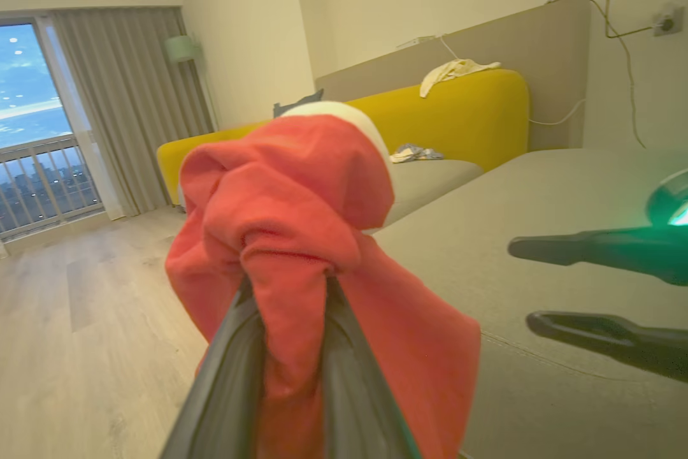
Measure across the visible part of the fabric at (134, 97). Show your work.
Real size: about 128.8 cm
Edge pixels: (87, 115), (196, 75)
Apparent size = sqrt((196 - 87)^2 + (115 - 75)^2) = 116 px
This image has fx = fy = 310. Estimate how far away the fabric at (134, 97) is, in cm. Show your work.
Depth = focal length * real size / apparent size = 310 * 128.8 / 116 = 344.2 cm
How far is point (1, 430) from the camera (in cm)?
82.2
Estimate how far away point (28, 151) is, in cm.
296.8
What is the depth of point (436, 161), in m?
1.239
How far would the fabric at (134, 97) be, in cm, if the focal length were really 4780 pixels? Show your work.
Depth = focal length * real size / apparent size = 4780 * 128.8 / 116 = 5307.4 cm
